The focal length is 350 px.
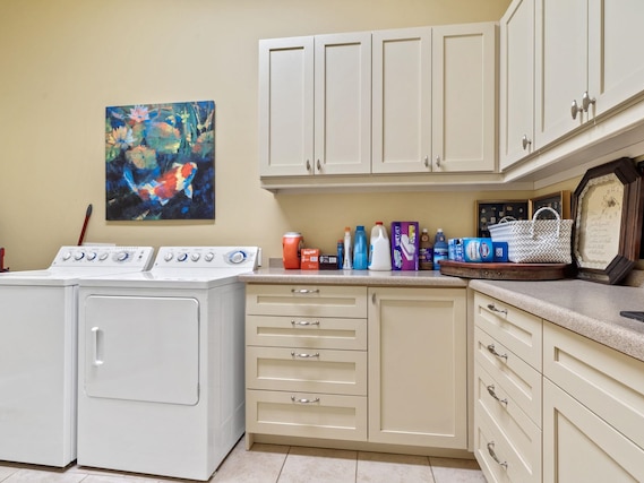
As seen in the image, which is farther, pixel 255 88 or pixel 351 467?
pixel 255 88

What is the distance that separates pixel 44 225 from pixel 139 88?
1259mm

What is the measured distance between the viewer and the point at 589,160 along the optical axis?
1487 mm

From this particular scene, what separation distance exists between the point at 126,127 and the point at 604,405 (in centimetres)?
297

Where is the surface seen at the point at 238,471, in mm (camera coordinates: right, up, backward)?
(-391, -1079, -1639)

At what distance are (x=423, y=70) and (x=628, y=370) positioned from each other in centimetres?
173

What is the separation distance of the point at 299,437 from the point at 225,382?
1.59 feet

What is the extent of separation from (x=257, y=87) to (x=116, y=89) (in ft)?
3.56

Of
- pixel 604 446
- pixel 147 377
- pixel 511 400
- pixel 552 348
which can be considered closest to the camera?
pixel 604 446

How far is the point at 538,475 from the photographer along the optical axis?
950mm

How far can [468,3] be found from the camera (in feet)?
7.09

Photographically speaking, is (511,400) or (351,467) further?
(351,467)

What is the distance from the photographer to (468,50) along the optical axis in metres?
1.84

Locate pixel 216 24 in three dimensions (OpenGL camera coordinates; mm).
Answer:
(-732, 1520, -2442)

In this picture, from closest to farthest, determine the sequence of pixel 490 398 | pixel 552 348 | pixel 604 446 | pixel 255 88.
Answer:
1. pixel 604 446
2. pixel 552 348
3. pixel 490 398
4. pixel 255 88

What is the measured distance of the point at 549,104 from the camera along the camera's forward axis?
1337mm

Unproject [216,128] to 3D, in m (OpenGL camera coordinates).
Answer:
(-0.73, 0.79, -2.44)

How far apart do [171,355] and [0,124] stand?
2.58 m

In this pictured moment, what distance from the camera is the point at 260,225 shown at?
7.84 ft

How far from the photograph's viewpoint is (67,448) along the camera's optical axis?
5.50 feet

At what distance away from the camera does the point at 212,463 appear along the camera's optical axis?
5.26 feet

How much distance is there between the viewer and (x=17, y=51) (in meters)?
2.74

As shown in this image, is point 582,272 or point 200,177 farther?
point 200,177
